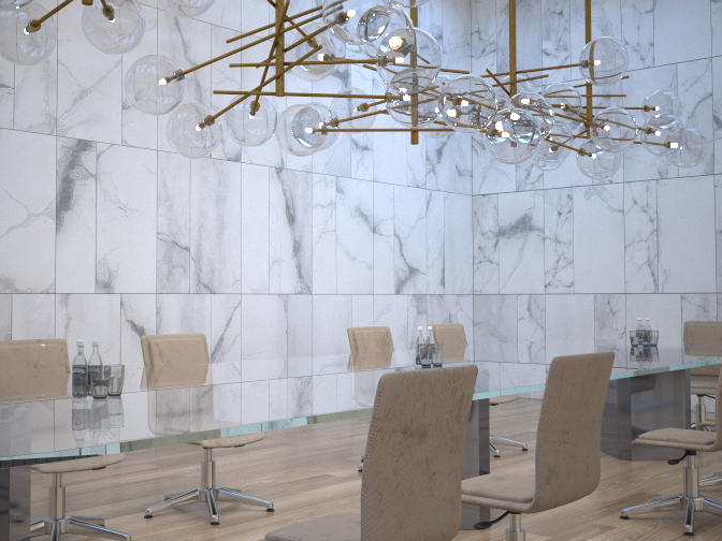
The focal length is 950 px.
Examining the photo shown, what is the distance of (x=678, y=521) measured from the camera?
17.1 ft

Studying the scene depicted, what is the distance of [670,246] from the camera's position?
1046 cm

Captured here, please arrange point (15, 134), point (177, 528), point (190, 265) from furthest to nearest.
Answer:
point (190, 265) > point (15, 134) > point (177, 528)

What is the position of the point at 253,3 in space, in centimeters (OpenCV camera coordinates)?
(-105, -259, 916)

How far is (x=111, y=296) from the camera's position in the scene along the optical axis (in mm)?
7822

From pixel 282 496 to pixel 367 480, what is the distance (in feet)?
10.6

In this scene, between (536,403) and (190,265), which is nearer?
(190,265)

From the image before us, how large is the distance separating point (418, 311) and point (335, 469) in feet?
15.1

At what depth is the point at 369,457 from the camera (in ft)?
8.92

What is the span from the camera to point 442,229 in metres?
11.5

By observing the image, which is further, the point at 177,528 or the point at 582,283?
the point at 582,283

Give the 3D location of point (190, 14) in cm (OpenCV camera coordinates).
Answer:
(-75, -113, 416)

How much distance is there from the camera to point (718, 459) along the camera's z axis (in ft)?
23.6

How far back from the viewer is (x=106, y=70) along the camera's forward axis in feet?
25.7

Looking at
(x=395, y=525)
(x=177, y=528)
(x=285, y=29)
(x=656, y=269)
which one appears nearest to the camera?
(x=395, y=525)

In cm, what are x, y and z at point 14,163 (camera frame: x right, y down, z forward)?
(-264, -81, 716)

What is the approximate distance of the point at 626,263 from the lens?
1077 centimetres

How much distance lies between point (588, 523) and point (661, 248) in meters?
5.97

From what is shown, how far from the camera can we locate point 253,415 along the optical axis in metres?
3.00

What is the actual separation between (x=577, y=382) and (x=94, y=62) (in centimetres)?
554

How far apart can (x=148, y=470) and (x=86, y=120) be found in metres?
2.91

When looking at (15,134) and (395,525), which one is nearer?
(395,525)

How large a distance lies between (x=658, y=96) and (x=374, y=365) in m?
3.26
